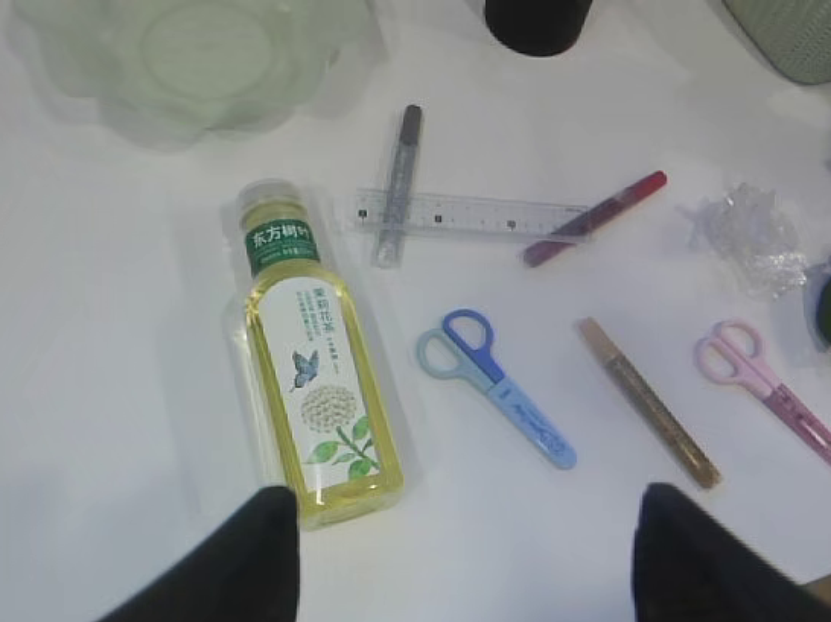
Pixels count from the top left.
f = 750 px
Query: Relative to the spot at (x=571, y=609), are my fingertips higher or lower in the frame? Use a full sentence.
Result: The fingertips are higher in the frame.
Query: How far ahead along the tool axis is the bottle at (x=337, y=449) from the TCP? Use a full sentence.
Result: The approach depth from the fingertips to the bottle at (x=337, y=449) is about 23.2 cm.
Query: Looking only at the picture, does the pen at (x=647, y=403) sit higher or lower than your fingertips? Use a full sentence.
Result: The pen at (x=647, y=403) is higher in the picture.
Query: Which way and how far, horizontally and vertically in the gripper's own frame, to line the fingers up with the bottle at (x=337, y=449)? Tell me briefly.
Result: Move 6.3 cm left and 11.5 cm down.
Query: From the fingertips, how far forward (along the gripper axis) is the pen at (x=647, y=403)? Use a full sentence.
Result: The along-axis distance from the fingertips to the pen at (x=647, y=403) works out to 32.4 cm.
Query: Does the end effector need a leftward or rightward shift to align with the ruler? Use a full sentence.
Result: From the hand's current position, the ruler is to the left.
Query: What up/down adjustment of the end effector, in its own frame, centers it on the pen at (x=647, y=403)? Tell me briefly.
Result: It's 13.3 cm down in the gripper's frame.
